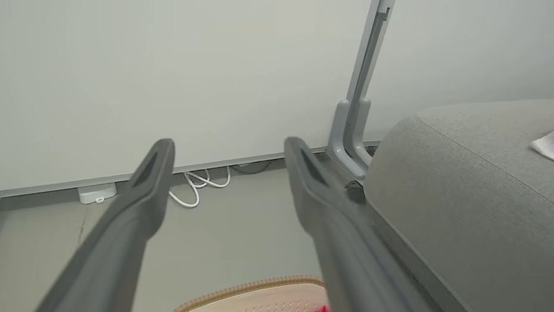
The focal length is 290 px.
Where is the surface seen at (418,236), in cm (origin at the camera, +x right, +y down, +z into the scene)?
(26.3, 14.8, 59.6)

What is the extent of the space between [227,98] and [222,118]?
2.33 inches

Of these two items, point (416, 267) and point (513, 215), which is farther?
point (416, 267)

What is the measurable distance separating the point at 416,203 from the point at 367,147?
0.491 metres

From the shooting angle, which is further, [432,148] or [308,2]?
[308,2]

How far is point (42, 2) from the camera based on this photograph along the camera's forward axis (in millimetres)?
454

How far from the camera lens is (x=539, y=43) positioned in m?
1.064

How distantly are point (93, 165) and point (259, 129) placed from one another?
443 millimetres

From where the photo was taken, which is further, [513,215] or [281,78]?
[281,78]

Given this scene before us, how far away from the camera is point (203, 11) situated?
584mm

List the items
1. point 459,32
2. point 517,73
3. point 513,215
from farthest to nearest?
1. point 517,73
2. point 459,32
3. point 513,215

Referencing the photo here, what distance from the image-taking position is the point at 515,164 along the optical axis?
1.563 ft

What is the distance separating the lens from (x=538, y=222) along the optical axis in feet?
1.389

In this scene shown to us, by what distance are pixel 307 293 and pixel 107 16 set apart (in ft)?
2.043

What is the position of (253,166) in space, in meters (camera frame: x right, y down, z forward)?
(-0.076, 0.034, 0.955)

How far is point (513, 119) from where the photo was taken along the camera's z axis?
578 mm

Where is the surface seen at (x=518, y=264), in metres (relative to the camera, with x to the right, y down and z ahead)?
(0.326, 0.146, 0.440)

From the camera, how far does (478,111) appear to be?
0.616 meters

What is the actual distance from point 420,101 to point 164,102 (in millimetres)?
828

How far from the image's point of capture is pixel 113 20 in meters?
0.521

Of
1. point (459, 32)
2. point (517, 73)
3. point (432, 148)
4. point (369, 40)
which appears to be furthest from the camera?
point (517, 73)

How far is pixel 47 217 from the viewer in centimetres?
67.2

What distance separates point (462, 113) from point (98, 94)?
2.488 ft
